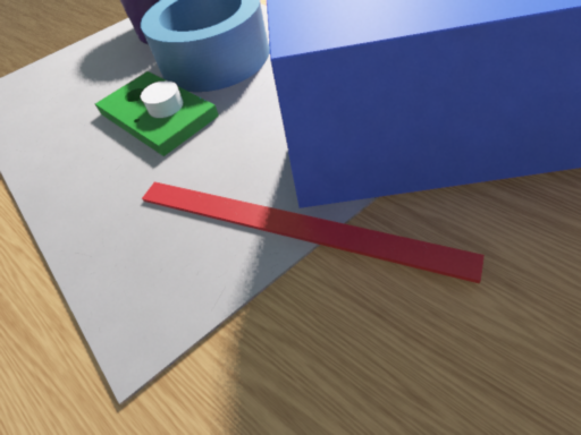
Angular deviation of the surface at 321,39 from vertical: 90 deg
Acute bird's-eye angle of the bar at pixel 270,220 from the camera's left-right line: 22 deg
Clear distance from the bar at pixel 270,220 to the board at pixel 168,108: 0.030 metres
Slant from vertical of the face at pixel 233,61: 0 deg
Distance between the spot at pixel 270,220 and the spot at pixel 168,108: 0.141 metres
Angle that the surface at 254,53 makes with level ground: 90 deg
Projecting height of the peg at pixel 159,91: 0.014 metres
